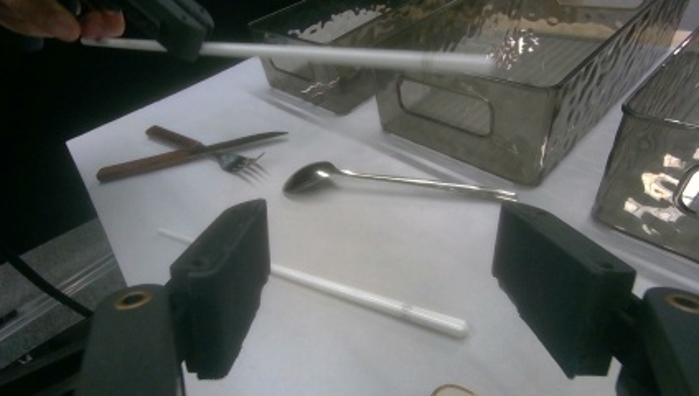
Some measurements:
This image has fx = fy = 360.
Please identify which of the point at (x=297, y=370) and the wooden-handled knife @ (x=165, y=155) is nearest the camera. Return JSON. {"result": "point at (x=297, y=370)"}
What's the distance to the fork @ (x=239, y=164) from the camera position in inches? Roughly is fine. Return JSON. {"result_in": 14}
What's the range from the camera to the point at (x=157, y=268) in inches? Roughly is fine. Return JSON. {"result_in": 10}
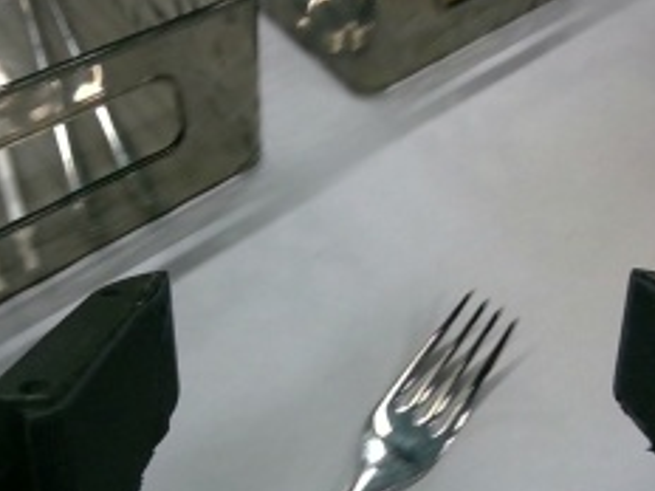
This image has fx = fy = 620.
Please identify which of the point at (x=441, y=139) and the silver fork @ (x=416, y=419) is nearest the camera. Return JSON. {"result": "silver fork @ (x=416, y=419)"}
What's the distance to the point at (x=311, y=153) from the camera position in inches? Roughly is fine. Return JSON. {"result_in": 10}
What's the range from the camera to the point at (x=645, y=117) in inches? Roughly is fine. Return JSON. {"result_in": 11}
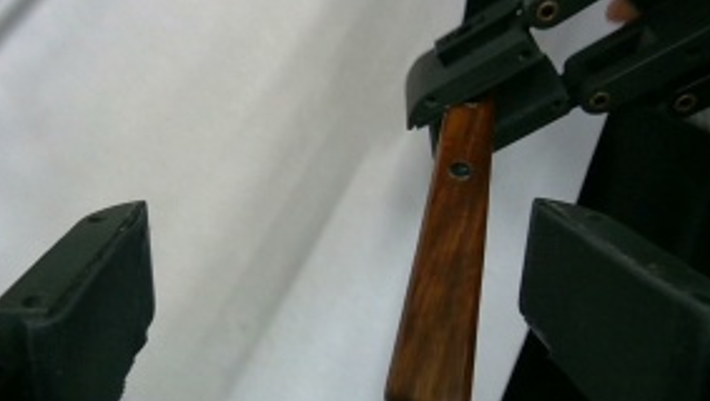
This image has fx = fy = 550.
Please identify which of the point at (x=520, y=339) and the brown wooden handle @ (x=447, y=271) is nearest the camera. Return JSON. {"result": "brown wooden handle @ (x=447, y=271)"}
What's the distance to the point at (x=375, y=304) from the camera position in inches? Roughly is fine. Return JSON. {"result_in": 8}
What's the range from the camera to the point at (x=66, y=41) in inches? Roughly is fine. Return JSON. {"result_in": 8}
